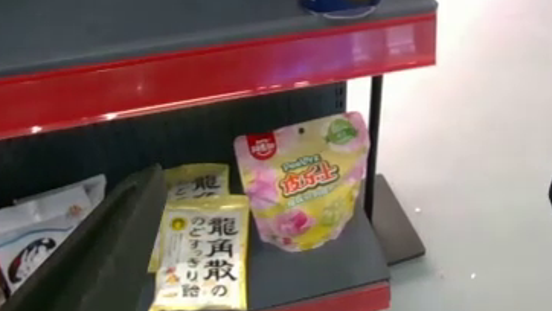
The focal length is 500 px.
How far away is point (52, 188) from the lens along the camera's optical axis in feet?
2.837

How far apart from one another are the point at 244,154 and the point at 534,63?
1628 mm

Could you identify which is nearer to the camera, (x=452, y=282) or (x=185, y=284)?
(x=185, y=284)

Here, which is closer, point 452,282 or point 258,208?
point 258,208

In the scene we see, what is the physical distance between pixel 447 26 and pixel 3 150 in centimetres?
172.8

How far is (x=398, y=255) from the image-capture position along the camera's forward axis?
1350 millimetres

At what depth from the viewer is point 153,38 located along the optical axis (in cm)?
38.2

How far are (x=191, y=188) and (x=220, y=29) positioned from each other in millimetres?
457

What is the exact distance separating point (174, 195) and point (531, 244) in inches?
42.35

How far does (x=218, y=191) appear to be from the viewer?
802 mm

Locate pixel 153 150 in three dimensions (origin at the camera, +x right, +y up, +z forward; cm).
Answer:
(-20.3, 0.6, 86.0)

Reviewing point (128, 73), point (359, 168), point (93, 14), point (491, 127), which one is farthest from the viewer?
point (491, 127)

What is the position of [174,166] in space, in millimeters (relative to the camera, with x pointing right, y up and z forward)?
(-169, -22, 862)

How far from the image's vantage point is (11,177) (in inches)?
32.98

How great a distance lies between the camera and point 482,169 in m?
1.560

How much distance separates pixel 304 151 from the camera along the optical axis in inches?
25.78

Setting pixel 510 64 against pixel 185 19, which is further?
pixel 510 64

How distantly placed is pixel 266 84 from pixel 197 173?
1.524ft

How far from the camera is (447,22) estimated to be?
2046mm

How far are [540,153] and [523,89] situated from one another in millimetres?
303

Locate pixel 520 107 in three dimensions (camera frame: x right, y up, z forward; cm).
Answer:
(86.3, 16.9, 172.7)

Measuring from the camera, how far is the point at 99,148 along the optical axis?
0.842 m

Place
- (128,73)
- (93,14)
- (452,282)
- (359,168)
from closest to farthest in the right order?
1. (128,73)
2. (93,14)
3. (359,168)
4. (452,282)
